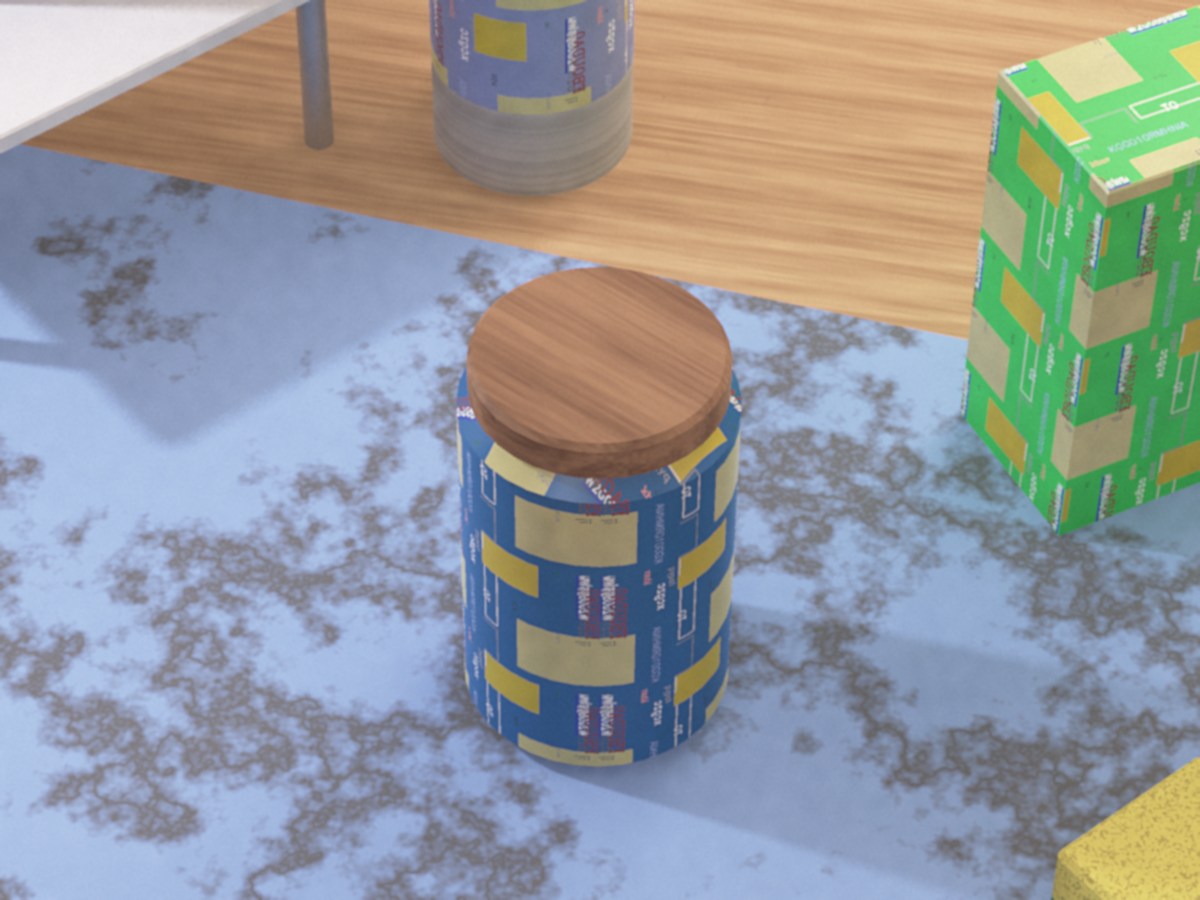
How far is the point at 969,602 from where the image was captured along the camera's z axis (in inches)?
47.32

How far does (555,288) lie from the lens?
1.092 meters

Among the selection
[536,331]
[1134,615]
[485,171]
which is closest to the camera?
[536,331]

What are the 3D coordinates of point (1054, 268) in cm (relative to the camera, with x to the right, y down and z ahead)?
(14.7, -5.9, 116.0)

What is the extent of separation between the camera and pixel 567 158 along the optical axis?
1333 millimetres

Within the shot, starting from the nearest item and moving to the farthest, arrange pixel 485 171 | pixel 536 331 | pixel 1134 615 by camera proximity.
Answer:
pixel 536 331 < pixel 1134 615 < pixel 485 171

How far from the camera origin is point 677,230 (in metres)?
1.330

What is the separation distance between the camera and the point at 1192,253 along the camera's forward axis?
115.1 cm

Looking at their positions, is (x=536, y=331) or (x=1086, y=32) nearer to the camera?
(x=536, y=331)

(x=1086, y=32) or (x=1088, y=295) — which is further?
(x=1086, y=32)

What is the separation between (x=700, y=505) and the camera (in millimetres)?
1075

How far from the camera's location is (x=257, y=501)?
1.232 m

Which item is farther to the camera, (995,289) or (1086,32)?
(1086,32)

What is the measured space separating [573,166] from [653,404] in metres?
0.296

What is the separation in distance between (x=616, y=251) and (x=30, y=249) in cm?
21.6

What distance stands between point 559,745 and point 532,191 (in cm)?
27.8

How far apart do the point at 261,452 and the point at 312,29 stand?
171 mm

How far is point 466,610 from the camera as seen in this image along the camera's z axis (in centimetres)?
113.8

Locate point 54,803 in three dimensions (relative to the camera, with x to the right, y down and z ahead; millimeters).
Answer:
(-174, 113, 1140)

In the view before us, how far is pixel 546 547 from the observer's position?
1074 mm

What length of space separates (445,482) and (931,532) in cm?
16.8

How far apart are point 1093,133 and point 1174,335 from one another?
84mm

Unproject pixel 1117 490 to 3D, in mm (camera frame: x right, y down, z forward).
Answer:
(176, 14, 1220)
